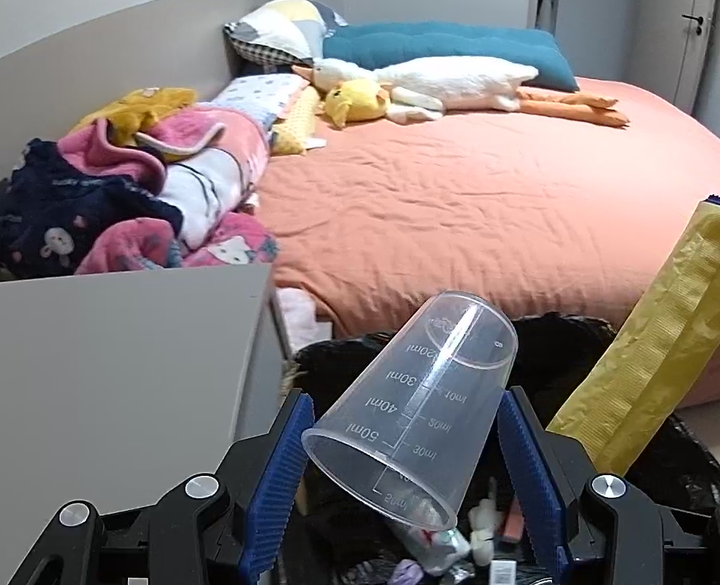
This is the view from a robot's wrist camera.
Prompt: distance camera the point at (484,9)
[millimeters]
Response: The distance from the camera to the point at (484,9) is 2339 mm.

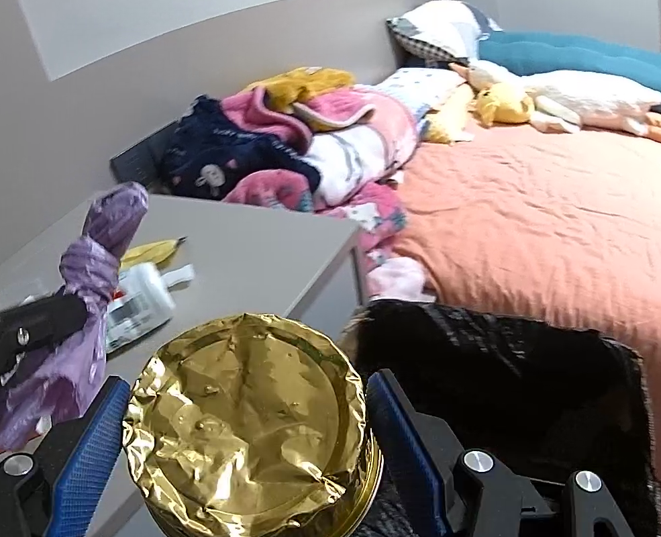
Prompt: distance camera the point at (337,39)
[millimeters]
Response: The distance from the camera to the point at (337,39) is 1230 mm.

